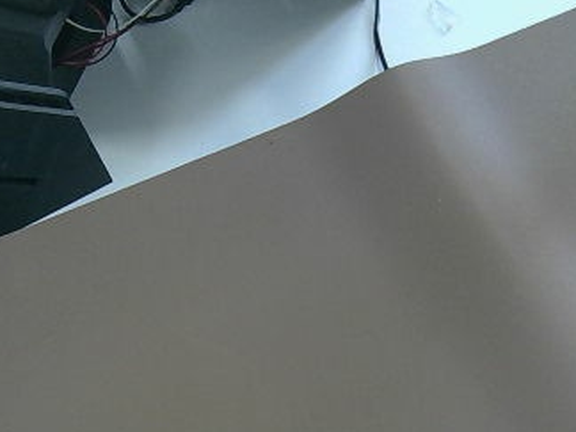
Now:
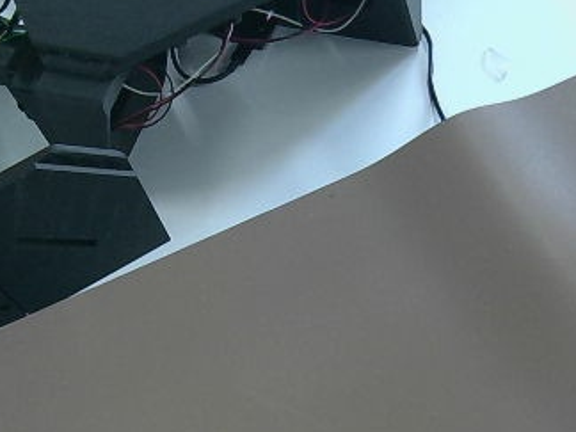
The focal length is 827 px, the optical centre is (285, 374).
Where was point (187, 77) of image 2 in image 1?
[133, 14]
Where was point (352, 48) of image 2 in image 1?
out of view
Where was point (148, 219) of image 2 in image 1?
[89, 160]
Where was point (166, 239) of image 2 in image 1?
[107, 180]
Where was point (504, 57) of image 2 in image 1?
[449, 10]
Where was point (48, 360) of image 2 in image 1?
out of view
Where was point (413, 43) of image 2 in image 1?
out of view
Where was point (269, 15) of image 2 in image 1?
out of view
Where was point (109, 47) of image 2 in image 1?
out of view
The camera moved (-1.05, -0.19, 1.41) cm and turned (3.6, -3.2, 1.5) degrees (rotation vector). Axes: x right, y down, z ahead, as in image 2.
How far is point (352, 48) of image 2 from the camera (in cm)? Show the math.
In image 1: out of view, so can't triangulate
Depth ≈ 62.7 cm
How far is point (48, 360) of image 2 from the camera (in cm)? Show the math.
In image 1: out of view, so can't triangulate
Depth ≈ 45.1 cm
